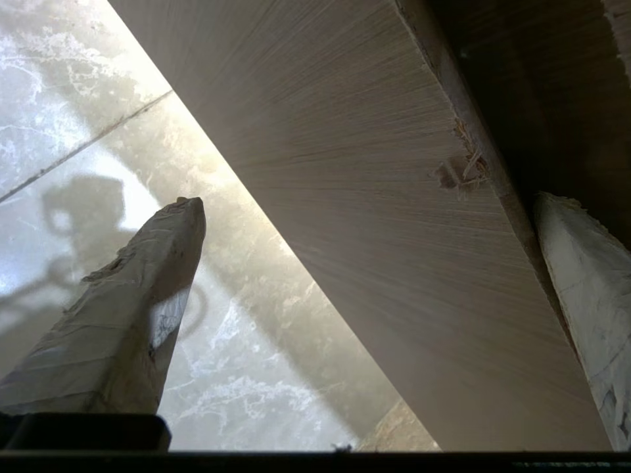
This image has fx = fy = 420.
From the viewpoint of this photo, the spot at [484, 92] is 4.9 inches away.
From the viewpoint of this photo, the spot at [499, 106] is 4.9 inches away.
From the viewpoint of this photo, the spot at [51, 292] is 18.3 inches away.
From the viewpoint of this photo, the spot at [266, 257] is 21.9 inches away.
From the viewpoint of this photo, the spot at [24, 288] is 17.9 inches away.
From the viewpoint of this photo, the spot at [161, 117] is 19.5 inches away.
